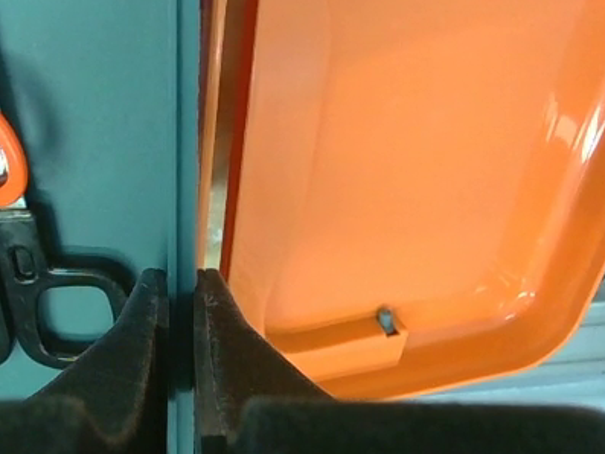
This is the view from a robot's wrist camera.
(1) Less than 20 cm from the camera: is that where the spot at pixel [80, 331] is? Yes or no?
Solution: Yes
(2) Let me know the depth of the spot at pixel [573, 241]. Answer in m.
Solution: 0.280 m
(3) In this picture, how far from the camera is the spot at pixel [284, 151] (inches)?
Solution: 7.9 in
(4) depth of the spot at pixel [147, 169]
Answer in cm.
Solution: 13.5 cm
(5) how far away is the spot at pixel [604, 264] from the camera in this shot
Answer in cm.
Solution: 27.2 cm
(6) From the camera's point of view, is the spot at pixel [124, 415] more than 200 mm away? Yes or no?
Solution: No
